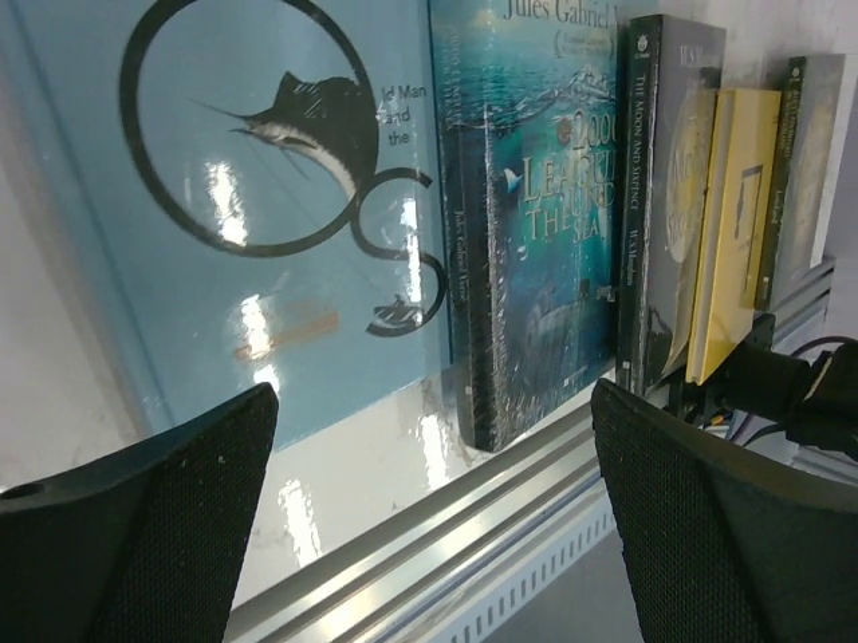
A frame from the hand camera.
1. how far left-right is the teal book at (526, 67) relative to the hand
Right 0.039 meters.
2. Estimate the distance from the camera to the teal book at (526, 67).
Approx. 0.215 meters.
